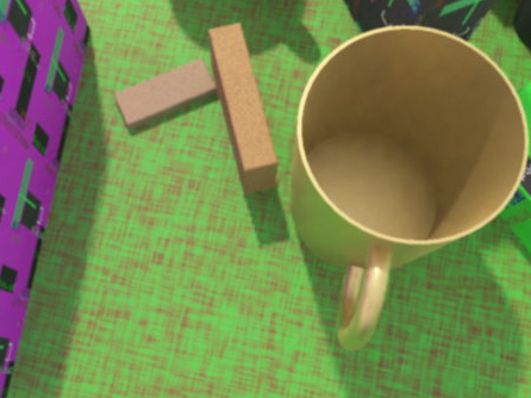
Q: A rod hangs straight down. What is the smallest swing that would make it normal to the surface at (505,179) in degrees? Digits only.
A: 88
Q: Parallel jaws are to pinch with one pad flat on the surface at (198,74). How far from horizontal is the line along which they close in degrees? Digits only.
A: 90
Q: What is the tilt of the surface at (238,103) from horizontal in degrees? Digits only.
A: 0
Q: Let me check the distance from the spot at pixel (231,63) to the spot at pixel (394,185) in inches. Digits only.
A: 4
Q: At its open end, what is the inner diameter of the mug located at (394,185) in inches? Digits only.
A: 4
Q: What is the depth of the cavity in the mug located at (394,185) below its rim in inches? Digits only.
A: 4
